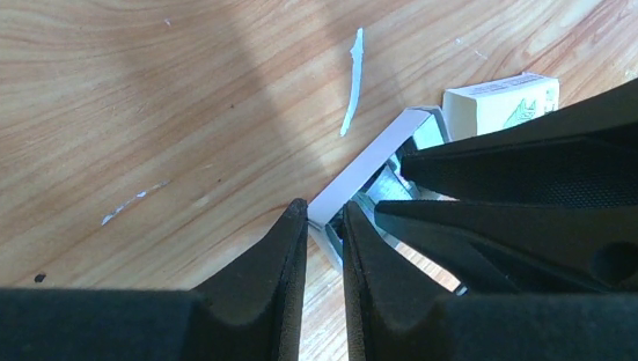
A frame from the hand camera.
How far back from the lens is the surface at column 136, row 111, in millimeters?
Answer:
around 120 mm
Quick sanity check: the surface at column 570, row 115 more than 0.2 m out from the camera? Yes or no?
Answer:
no
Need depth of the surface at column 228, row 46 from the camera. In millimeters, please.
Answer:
around 130 mm
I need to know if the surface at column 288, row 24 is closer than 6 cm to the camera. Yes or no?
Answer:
no
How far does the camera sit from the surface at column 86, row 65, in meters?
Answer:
around 0.111 m
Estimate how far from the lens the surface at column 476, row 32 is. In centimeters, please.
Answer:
around 18.8 cm
